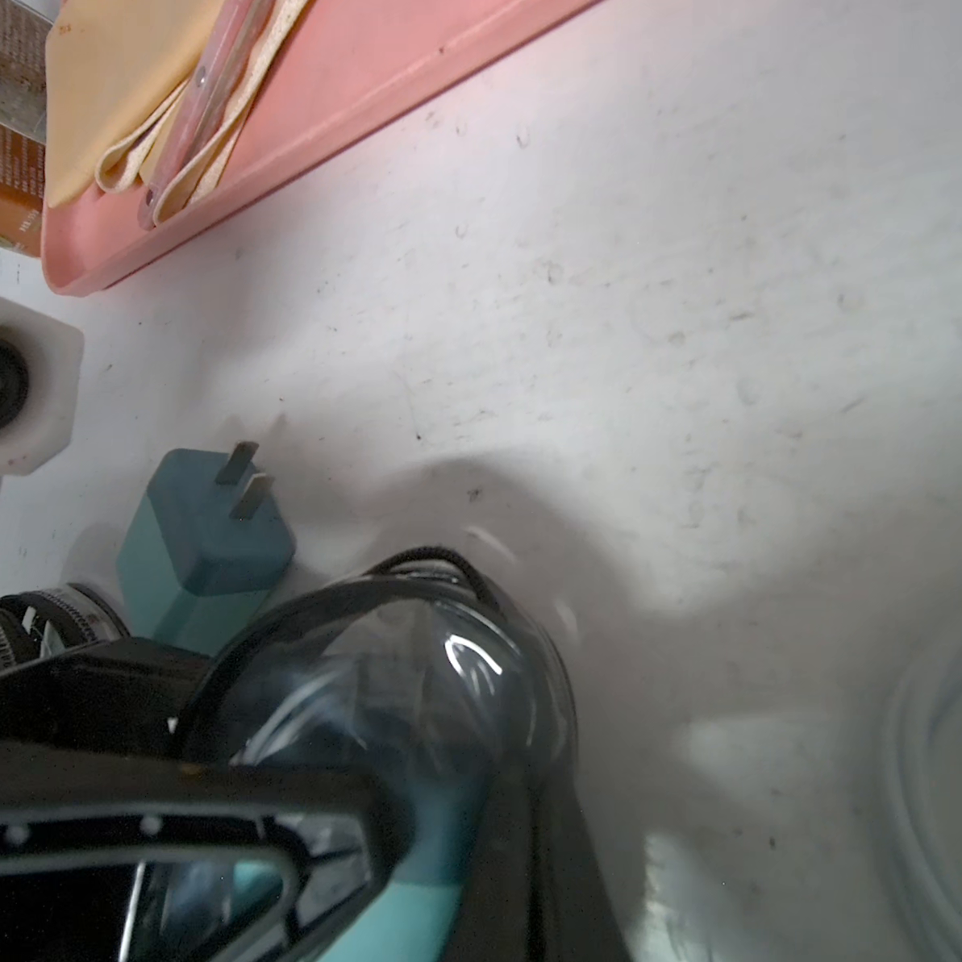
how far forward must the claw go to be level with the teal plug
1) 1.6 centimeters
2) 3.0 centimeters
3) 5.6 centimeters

3) 5.6 centimeters

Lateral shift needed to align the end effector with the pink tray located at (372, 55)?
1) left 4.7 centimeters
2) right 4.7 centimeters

1) left 4.7 centimeters

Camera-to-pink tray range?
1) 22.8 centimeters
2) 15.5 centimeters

2) 15.5 centimeters

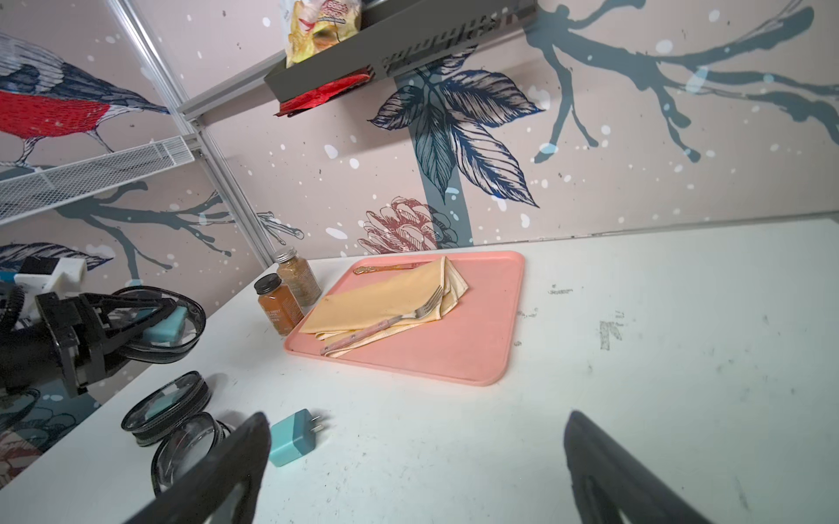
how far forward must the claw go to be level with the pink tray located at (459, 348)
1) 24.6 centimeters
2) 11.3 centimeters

1) 24.6 centimeters

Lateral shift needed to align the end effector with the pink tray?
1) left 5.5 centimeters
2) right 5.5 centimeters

2) right 5.5 centimeters

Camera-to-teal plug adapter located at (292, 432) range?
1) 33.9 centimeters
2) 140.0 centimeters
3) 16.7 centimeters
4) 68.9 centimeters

1) 33.9 centimeters

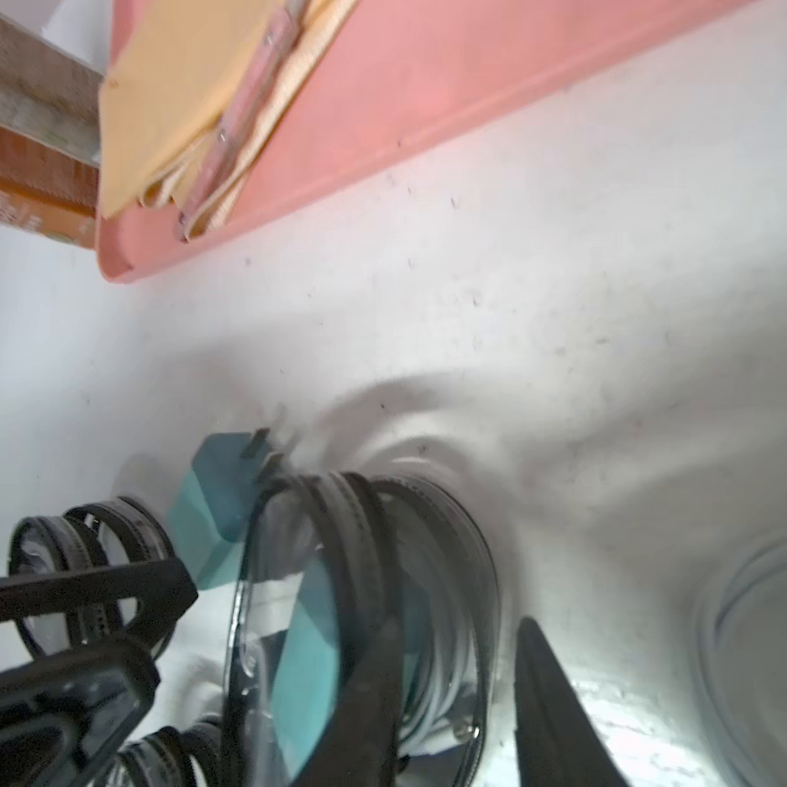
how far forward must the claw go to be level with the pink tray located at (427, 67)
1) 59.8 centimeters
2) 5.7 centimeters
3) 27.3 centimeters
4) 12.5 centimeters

4) 12.5 centimeters

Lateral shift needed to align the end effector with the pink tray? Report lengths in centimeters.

Left 1.2 centimeters

